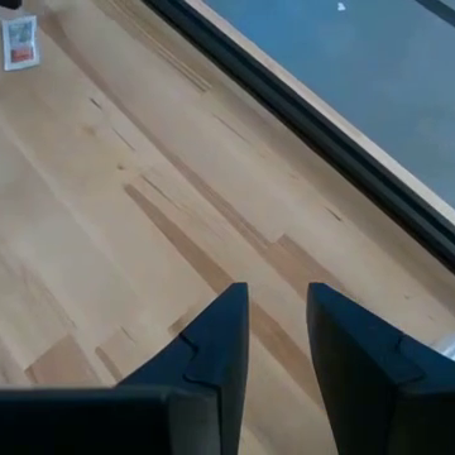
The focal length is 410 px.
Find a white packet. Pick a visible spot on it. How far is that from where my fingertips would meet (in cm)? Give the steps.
Where the fingertips would meet: at (283, 296), depth ~ 10.9 cm
White packet: at (22, 48), depth ~ 39.1 cm
Ahead = object depth - fingertip depth = 39.1 - 10.9 = 28.2 cm
Right of the fingertips ~ -22.5 cm
Down from the fingertips ~ -19.1 cm
Distance = sqrt(ahead**2 + right**2 + down**2) = sqrt(28.2**2 + (-22.5)**2 + (-19.1)**2) = 40.8 cm
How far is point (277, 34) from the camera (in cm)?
158.4
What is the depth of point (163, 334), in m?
0.291
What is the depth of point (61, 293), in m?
0.301
